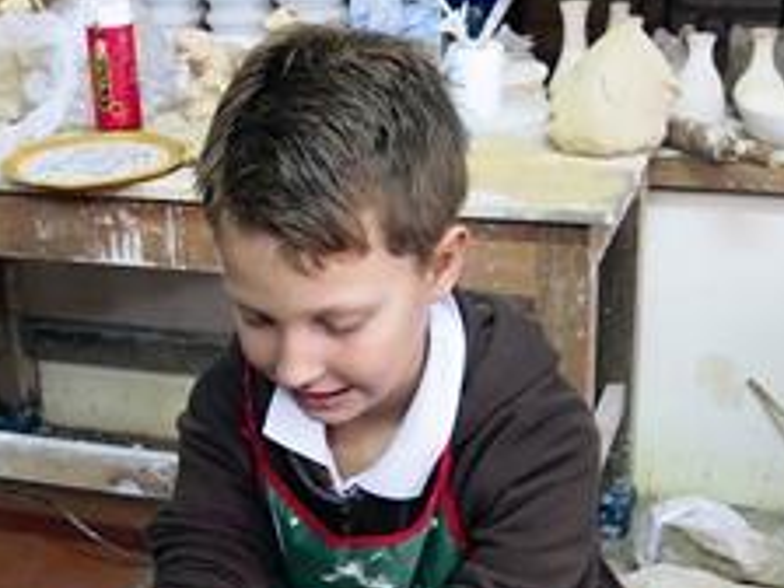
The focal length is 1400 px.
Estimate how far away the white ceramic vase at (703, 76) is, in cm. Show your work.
Edge pixels: (708, 31), (700, 122)
Real size ≈ 16.2 cm
Size in pixels = √((708 − 700)² + (122 − 31)²) = 91 px
Distance from the camera = focal length × real size ÷ size in pixels = 1400 × 16.2 ÷ 91 = 249.2 cm
